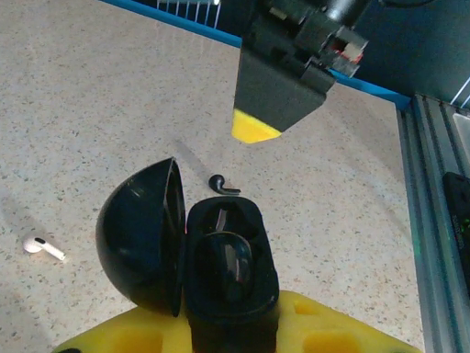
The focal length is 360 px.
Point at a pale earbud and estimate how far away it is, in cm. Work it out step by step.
Pixel: (33, 244)
Edge pixels: (23, 242), (63, 252)
Span in the image = sqrt((63 - 23)^2 + (252 - 242)^2) = 41 px
Actual span ≈ 2.9 cm
Distance from the camera = focal length * actual span / span in the image = 360 * 2.9 / 41 = 25.5 cm
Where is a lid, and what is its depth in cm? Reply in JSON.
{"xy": [141, 221], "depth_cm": 7.0}
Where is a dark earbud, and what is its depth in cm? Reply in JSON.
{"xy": [217, 181], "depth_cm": 34.3}
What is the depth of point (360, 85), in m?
0.610
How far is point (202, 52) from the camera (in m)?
0.542
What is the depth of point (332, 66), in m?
0.204
